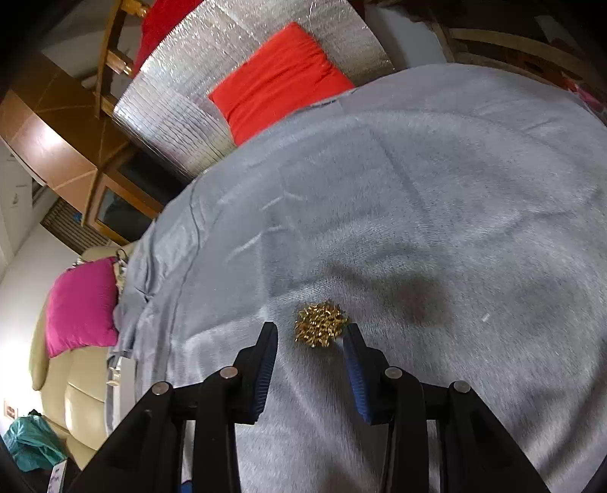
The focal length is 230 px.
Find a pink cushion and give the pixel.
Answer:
[81, 307]

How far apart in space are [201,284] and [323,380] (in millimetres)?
290

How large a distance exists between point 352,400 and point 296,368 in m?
0.050

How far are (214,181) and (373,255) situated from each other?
0.505 metres

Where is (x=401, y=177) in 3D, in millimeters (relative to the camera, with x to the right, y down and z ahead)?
(89, -85, 198)

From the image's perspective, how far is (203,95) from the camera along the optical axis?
0.631 meters

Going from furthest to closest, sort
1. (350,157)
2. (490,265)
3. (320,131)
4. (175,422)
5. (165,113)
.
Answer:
(165,113) → (320,131) → (350,157) → (490,265) → (175,422)

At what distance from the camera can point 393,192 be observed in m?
0.196

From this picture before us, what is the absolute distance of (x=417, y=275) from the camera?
146 mm

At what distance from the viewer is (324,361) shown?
15.0 cm

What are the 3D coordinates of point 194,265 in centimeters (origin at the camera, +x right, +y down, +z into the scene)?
(-22.6, -0.3, 42.9)

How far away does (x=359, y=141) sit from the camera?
0.887ft

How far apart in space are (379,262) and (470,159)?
13.0cm

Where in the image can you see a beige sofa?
(72, 398)

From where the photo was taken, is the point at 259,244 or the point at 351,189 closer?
the point at 351,189

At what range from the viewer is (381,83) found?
35.2cm

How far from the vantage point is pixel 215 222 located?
47.9 cm

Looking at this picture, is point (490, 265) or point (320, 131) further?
point (320, 131)

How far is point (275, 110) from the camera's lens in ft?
1.770
